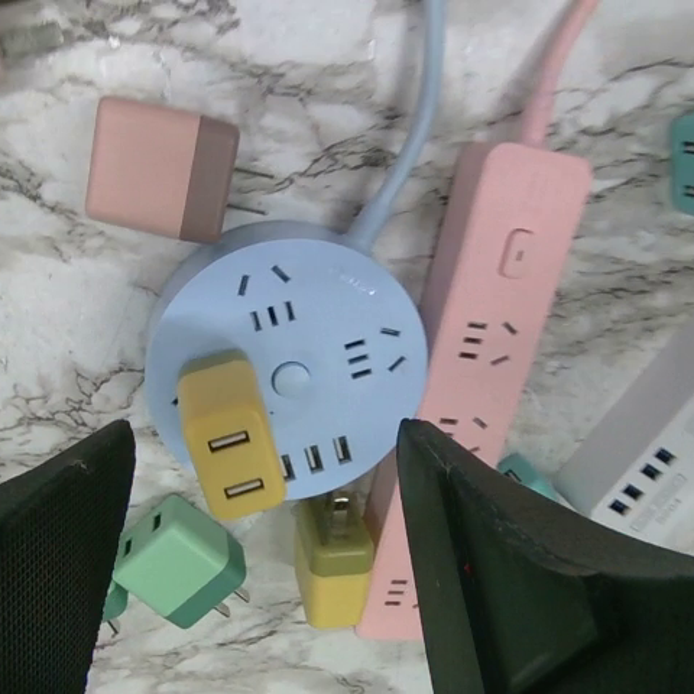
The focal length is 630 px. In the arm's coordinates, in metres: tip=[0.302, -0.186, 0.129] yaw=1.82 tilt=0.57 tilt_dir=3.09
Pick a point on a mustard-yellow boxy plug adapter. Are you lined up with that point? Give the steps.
Mustard-yellow boxy plug adapter: at (224, 418)
Going straight down, the gripper lands at: (230, 331)
Error right in the image ≈ -0.007 m
Error up in the image ≈ -0.014 m
Image right, in the arm's axes = (cos(yaw), sin(yaw)) = (cos(1.82), sin(1.82)) = (-0.247, 0.969)
Image up, in the arm's axes = (-sin(yaw), cos(yaw)) = (-0.969, -0.247)
Move = error right × image right + error up × image up = -0.007 × (-0.247, 0.969) + (-0.014) × (-0.969, -0.247) = (0.015, -0.003) m
Target = tip + move = (0.302, -0.186) + (0.015, -0.003) = (0.317, -0.189) m
Length of the move = √(0.015² + (-0.003)²) = 0.015 m
Lined up (within 0.02 m)? 0.015 < 0.02, so yes
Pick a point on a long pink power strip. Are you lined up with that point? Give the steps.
Long pink power strip: at (522, 184)
Going straight down, the gripper lands at: (230, 331)
Error right in the image ≈ 0.106 m
Error up in the image ≈ 0.050 m
Image right, in the arm's axes = (cos(yaw), sin(yaw)) = (cos(1.82), sin(1.82)) = (-0.247, 0.969)
Image up, in the arm's axes = (-sin(yaw), cos(yaw)) = (-0.969, -0.247)
Move = error right × image right + error up × image up = 0.106 × (-0.247, 0.969) + 0.050 × (-0.969, -0.247) = (-0.075, 0.090) m
Target = tip + move = (0.302, -0.186) + (-0.075, 0.090) = (0.227, -0.096) m
Length of the move = √((-0.075)² + 0.090²) = 0.117 m
Lined up (within 0.02 m)? 0.117 ≥ 0.02, so no
